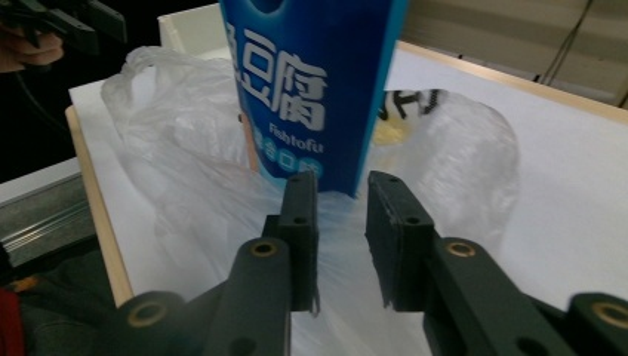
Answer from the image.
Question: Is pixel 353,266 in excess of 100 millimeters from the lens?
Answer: Yes.

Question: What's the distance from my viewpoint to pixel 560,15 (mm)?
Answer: 1222

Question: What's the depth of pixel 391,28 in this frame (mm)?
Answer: 119

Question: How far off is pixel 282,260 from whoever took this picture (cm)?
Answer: 6.7

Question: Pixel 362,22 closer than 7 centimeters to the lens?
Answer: No.

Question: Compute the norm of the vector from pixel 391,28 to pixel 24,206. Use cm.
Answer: 178.0

